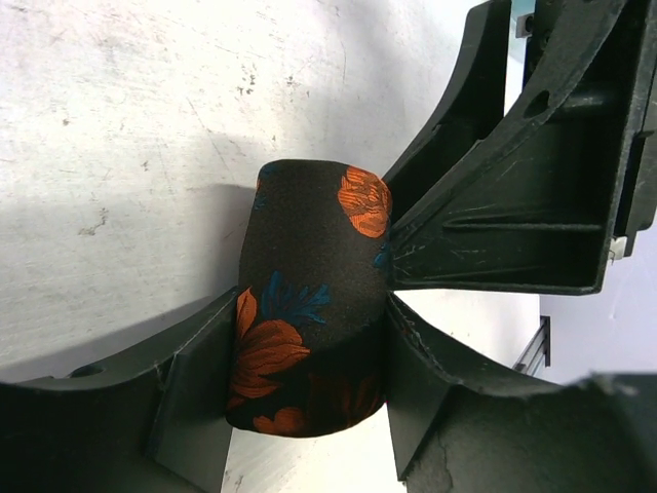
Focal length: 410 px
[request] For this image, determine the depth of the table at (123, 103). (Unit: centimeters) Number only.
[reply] 11.6
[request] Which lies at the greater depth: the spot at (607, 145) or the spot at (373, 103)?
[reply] spot at (373, 103)
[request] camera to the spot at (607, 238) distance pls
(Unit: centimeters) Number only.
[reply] 13.0
